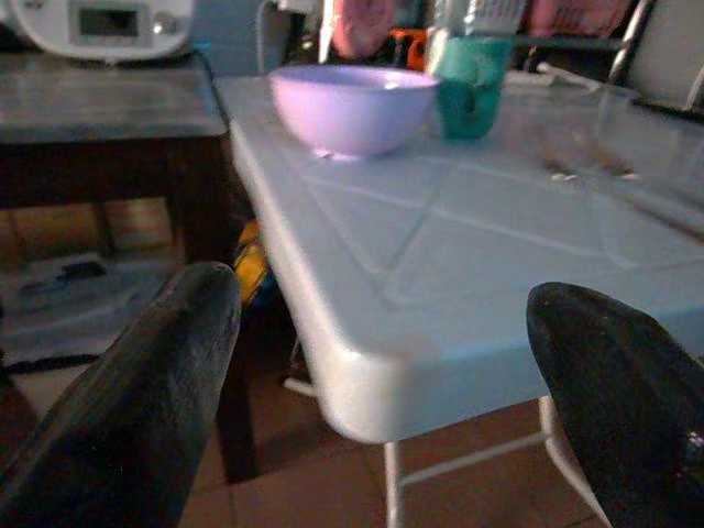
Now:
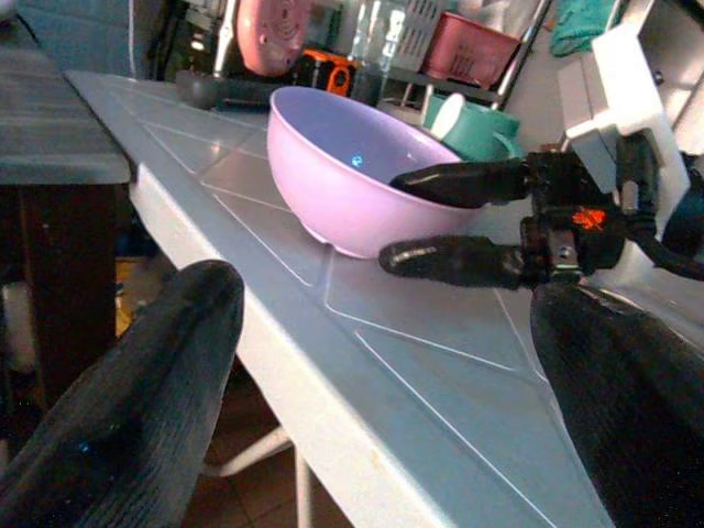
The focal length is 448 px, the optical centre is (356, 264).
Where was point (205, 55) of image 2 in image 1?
[313, 51]
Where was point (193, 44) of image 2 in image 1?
[303, 45]
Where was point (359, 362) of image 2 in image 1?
[296, 195]
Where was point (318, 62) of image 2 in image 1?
[398, 38]
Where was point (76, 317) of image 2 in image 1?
[205, 232]
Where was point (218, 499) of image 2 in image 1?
hidden
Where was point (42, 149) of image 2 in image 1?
[177, 117]
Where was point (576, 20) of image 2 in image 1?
out of view
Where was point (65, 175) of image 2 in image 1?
[188, 131]
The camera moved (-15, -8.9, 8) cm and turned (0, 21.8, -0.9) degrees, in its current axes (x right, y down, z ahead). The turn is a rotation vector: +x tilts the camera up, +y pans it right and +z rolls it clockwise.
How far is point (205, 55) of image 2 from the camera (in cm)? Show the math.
In image 1: (313, 51)
Lens distortion: small
Corrected for the turn = (313, 51) rotated by (0, -21.8, 0.9) degrees = (129, 24)
Parallax in x = 129 − 205 = -76 px
Pixels from centre = 129 − 356 = -227 px
Depth = (focal length × move right − pixels from centre × move ahead) / parallax = (448 × (-15) − (-227) × 8) / (-76) = (-6720 − (-1816)) / (-76) = -4904 / (-76) = 64.5 cm
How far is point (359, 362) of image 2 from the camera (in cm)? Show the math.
In image 1: (296, 195)
Lens distortion: small
Corrected for the turn = (296, 195) rotated by (0, -21.8, 0.9) degrees = (105, 183)
Parallax in x = 105 − 359 = -254 px
Pixels from centre = 105 − 356 = -251 px
Depth = (focal length × move right − pixels from centre × move ahead) / parallax = (448 × (-15) − (-251) × 8) / (-254) = (-6720 − (-2008)) / (-254) = -4712 / (-254) = 18.6 cm
